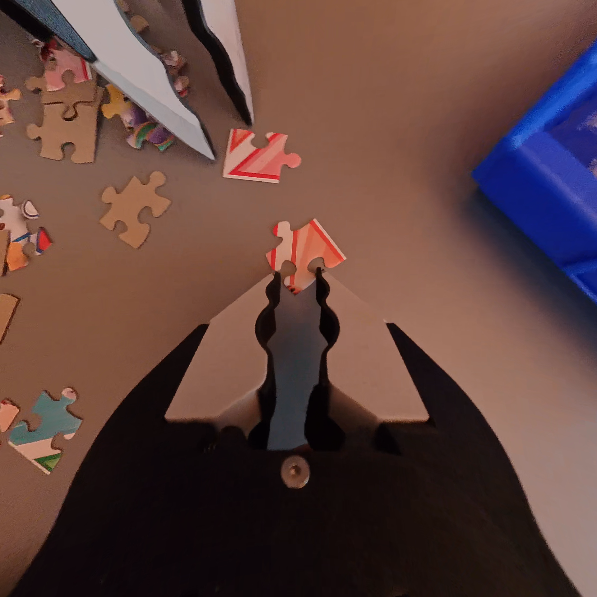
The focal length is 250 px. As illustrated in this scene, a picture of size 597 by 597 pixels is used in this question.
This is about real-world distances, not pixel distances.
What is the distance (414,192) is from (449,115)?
5.4 centimetres

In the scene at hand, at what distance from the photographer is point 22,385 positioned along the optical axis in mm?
163

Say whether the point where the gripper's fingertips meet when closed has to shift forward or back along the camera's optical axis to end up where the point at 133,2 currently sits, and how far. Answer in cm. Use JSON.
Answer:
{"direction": "forward", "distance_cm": 2.7}

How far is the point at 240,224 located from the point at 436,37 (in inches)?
6.88

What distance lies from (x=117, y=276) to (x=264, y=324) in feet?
0.41

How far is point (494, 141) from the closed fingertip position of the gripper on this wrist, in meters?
0.14

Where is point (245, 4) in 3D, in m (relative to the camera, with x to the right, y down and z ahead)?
(-0.036, -0.204, 0.173)

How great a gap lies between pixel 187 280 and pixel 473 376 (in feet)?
0.60

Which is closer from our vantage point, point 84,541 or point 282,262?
point 84,541

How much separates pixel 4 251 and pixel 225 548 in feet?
0.78

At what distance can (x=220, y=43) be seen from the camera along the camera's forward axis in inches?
4.90

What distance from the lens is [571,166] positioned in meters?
0.10

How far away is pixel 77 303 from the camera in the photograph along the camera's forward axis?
16.5 centimetres

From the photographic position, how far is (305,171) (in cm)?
16.2

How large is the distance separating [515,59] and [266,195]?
0.18 m

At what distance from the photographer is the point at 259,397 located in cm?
6.9

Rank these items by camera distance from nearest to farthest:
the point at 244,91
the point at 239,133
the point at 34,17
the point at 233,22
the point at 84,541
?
the point at 84,541
the point at 34,17
the point at 233,22
the point at 244,91
the point at 239,133

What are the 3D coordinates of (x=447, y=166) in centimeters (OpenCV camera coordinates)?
(9.2, -8.2, 15.5)

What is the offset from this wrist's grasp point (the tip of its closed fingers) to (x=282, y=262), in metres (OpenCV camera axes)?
(-0.011, -0.008, 0.006)

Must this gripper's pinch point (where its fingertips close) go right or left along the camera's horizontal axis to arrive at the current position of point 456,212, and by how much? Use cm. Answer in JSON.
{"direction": "right", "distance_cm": 9.6}

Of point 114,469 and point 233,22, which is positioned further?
point 233,22

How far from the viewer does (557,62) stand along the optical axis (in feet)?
0.51

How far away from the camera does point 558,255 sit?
0.12 m

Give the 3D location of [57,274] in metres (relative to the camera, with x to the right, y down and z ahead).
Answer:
(-0.162, -0.016, 0.168)

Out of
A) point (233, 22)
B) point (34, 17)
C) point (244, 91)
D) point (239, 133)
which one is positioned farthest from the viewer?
point (239, 133)

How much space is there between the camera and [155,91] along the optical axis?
0.391 feet
